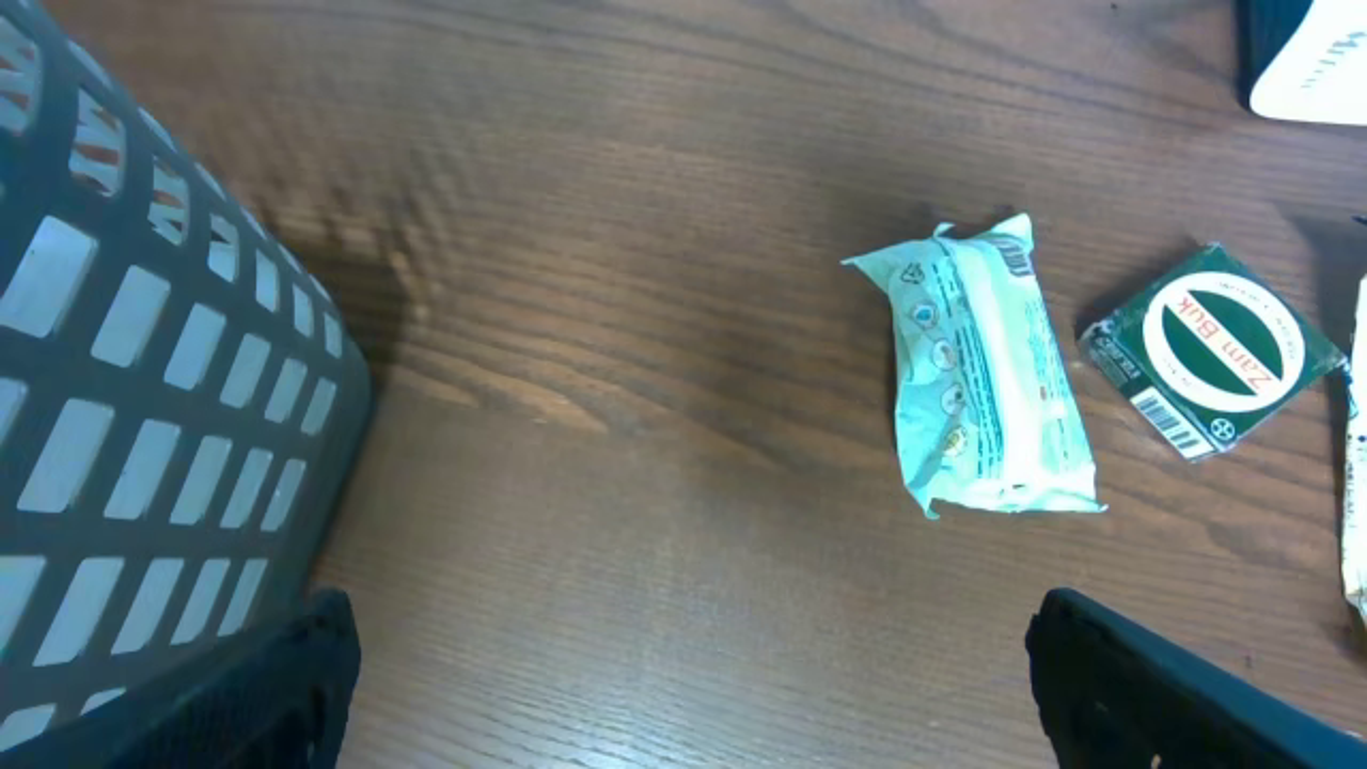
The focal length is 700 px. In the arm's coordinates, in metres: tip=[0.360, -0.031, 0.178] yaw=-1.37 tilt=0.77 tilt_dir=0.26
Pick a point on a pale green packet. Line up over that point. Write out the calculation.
Pale green packet: pixel (994, 456)
Where the gripper would land: (714, 618)
Error right in the image ~ 0.101 m
Error up in the image ~ 0.056 m
Image right, in the arm's axes = (cos(yaw), sin(yaw)) = (cos(-1.37), sin(-1.37)) = (0.199, -0.980)
Image up, in the arm's axes = (-sin(yaw), cos(yaw)) = (0.980, 0.199)
Move = error right * image right + error up * image up = 0.101 * (0.199, -0.980) + 0.056 * (0.980, 0.199) = (0.075, -0.088) m
Goal = tip + move = (0.360, -0.031) + (0.075, -0.088) = (0.435, -0.119) m
Length of the move = sqrt(0.075**2 + (-0.088)**2) = 0.116 m
Lined up before moving (within 0.02 m)? 0.116 >= 0.02, so no
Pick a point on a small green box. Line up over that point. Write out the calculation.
Small green box: pixel (1203, 351)
Where the gripper would land: (714, 618)
Error right in the image ~ 0.187 m
Error up in the image ~ 0.097 m
Image right, in the arm's axes = (cos(yaw), sin(yaw)) = (cos(-1.37), sin(-1.37)) = (0.199, -0.980)
Image up, in the arm's axes = (-sin(yaw), cos(yaw)) = (0.980, 0.199)
Move = error right * image right + error up * image up = 0.187 * (0.199, -0.980) + 0.097 * (0.980, 0.199) = (0.132, -0.164) m
Goal = tip + move = (0.360, -0.031) + (0.132, -0.164) = (0.492, -0.195) m
Length of the move = sqrt(0.132**2 + (-0.164)**2) = 0.211 m
Lined up before moving (within 0.02 m)? 0.211 >= 0.02, so no
